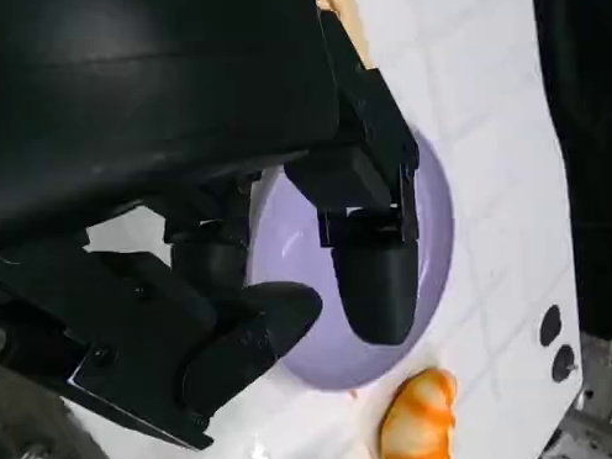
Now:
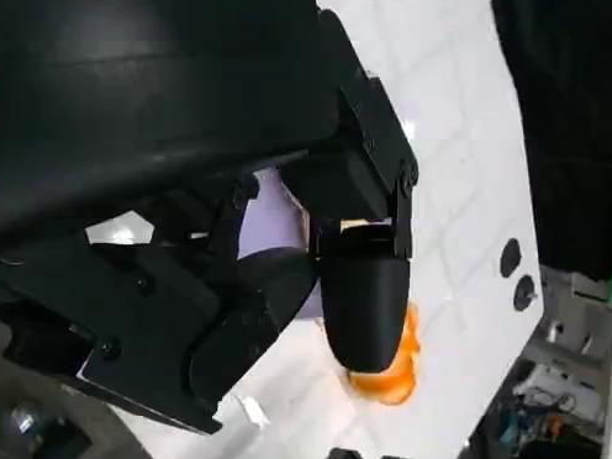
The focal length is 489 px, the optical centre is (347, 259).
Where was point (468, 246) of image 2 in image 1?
[508, 313]
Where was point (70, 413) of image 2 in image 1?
[80, 457]
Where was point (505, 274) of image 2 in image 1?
[544, 343]
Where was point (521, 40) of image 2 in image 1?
[563, 103]
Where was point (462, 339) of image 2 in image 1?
[497, 412]
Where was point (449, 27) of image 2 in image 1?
[500, 91]
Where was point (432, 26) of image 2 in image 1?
[483, 89]
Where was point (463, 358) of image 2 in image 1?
[498, 432]
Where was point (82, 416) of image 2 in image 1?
out of view
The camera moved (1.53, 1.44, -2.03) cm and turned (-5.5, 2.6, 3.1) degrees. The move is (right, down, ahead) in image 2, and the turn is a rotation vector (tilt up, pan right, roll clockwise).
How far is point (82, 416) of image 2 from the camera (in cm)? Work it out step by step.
In image 1: out of view, so can't triangulate
Depth ~ 109.1 cm
